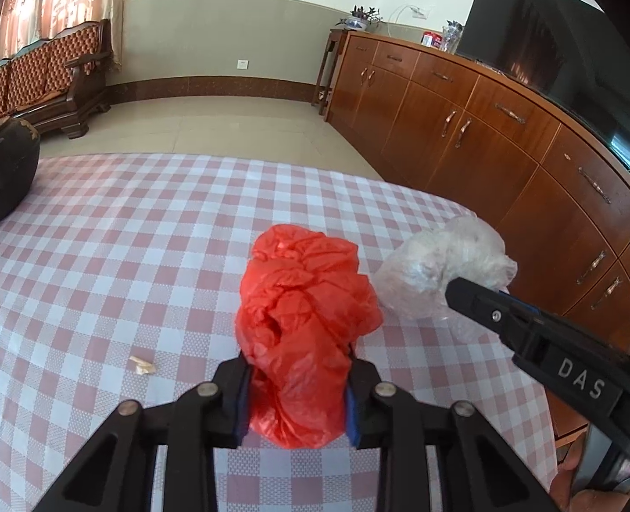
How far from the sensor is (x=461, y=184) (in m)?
0.92

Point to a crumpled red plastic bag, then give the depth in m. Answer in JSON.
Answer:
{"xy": [302, 314], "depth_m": 0.090}

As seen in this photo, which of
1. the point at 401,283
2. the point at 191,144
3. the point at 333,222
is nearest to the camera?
the point at 401,283

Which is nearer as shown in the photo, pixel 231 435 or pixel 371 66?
pixel 231 435

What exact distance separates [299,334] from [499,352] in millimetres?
187

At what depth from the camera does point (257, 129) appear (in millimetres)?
1528

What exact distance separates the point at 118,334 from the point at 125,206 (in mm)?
123

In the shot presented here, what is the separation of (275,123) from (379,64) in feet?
2.63

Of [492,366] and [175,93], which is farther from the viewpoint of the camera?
[175,93]

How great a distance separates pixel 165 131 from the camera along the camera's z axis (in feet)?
4.27

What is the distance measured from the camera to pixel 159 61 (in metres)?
1.49

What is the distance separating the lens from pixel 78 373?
9.1 centimetres

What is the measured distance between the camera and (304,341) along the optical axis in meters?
0.08

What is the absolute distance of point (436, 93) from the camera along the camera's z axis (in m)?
0.93

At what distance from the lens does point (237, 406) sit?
2.65 inches

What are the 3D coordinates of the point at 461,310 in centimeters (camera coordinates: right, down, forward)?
(8.0, 2.8, 12.8)

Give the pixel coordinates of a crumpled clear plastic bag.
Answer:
[439,262]

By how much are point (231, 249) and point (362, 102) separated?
1.61 m

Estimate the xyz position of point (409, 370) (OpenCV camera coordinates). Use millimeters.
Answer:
(59, 69, 146)
